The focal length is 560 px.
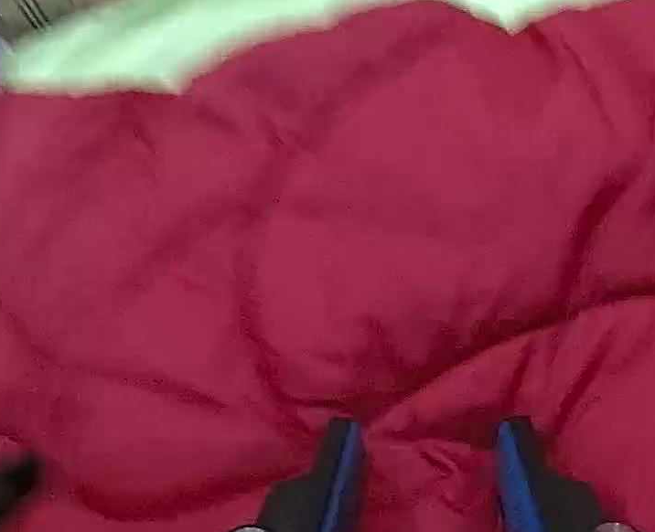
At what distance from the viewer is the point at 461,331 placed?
130 millimetres

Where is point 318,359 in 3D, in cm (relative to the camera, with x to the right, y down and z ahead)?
(-0.2, 2.3, 13.8)

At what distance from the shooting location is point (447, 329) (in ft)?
0.43

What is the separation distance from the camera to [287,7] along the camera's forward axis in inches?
15.78

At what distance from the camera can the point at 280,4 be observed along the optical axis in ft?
1.34

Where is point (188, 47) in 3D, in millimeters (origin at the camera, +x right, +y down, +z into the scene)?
(-113, -171, 414)

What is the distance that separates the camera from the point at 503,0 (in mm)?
335

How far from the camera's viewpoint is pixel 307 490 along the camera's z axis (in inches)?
3.58

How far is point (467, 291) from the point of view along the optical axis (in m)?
0.13

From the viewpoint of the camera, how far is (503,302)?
0.420 feet

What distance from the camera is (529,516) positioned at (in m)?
0.08

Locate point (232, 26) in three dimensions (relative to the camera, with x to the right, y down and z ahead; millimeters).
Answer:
(-79, -186, 410)
